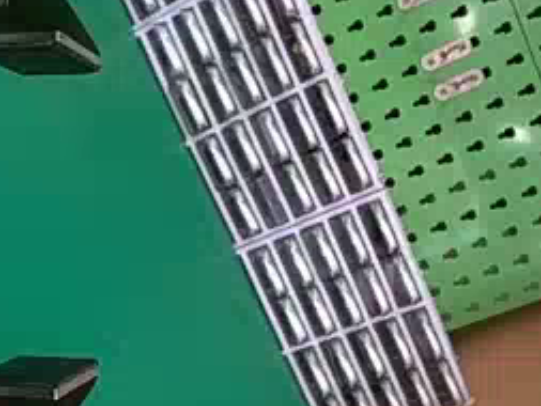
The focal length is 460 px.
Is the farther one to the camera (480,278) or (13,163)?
(480,278)

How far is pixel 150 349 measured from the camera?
16.21 inches

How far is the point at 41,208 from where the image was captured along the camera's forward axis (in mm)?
368

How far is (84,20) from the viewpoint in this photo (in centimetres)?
54.9

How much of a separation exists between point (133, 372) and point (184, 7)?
47.0 cm

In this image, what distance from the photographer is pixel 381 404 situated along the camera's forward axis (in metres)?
0.647

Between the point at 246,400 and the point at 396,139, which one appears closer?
the point at 246,400

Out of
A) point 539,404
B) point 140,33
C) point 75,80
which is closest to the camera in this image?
point 75,80

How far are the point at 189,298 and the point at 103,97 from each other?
23.7 centimetres

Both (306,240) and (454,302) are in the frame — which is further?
(454,302)

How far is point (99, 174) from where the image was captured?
455mm

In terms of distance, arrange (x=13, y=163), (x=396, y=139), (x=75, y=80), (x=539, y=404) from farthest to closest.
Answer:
(x=396, y=139) > (x=539, y=404) > (x=75, y=80) > (x=13, y=163)

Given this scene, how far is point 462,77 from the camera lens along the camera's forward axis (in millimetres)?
696

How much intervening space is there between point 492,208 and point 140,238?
54.5 centimetres

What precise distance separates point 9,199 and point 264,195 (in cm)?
35.1

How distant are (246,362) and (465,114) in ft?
1.620

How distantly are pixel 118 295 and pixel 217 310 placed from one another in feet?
0.553

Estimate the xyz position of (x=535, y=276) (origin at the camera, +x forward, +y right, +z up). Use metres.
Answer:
(0.713, 0.432, -0.120)

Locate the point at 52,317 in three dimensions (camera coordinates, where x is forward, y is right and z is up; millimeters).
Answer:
(331, -151, -80)

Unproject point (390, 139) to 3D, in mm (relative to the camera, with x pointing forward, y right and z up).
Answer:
(738, 195, 102)

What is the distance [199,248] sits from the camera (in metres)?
0.573

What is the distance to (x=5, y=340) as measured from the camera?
0.957 feet

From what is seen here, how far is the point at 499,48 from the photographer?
677mm
